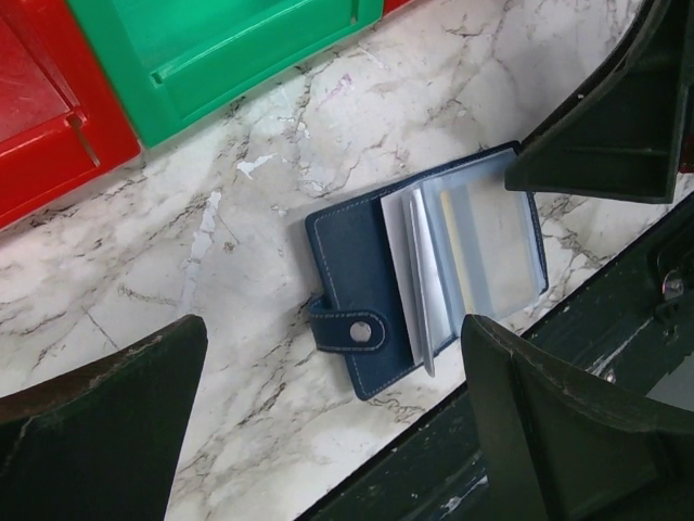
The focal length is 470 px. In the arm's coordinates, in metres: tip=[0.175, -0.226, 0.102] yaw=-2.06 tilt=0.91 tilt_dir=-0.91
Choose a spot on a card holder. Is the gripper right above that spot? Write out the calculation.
Card holder: pixel (358, 312)
Spot straight below the gripper: (255, 293)
Gap right in the picture ≈ 0.046 m
Gap up in the picture ≈ -0.010 m
Picture right, in the arm's axes = (cos(yaw), sin(yaw)) = (cos(-2.06), sin(-2.06)) = (-0.470, -0.883)
Picture up, in the arm's axes = (-sin(yaw), cos(yaw)) = (0.883, -0.470)
Move = gap right · picture right + gap up · picture up = 0.046 · (-0.470, -0.883) + (-0.010) · (0.883, -0.470) = (-0.030, -0.036) m
New position = tip + move = (0.175, -0.226) + (-0.030, -0.036) = (0.145, -0.262) m
Distance to move = √((-0.030)² + (-0.036)²) = 0.047 m
Lined up (within 0.02 m)? 0.047 ≥ 0.02, so no
